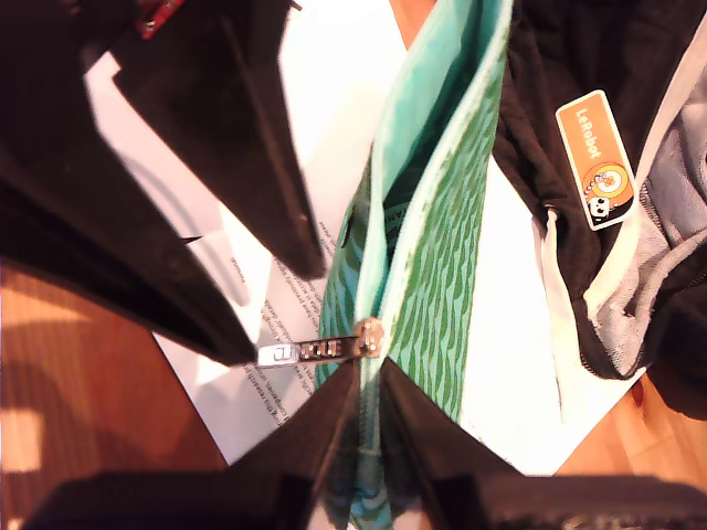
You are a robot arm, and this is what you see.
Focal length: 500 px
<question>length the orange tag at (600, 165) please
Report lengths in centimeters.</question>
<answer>about 9.9 cm</answer>
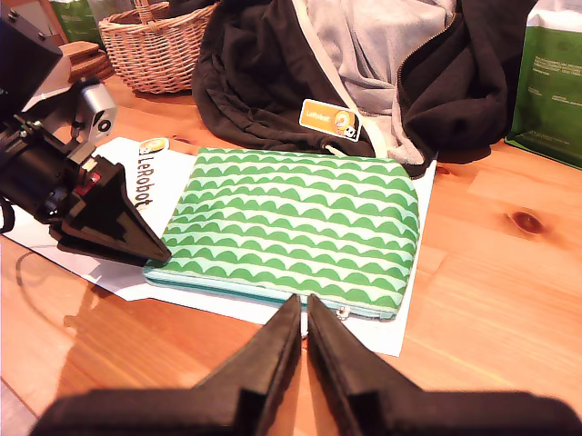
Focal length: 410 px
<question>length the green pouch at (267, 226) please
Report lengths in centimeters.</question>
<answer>about 21.7 cm</answer>
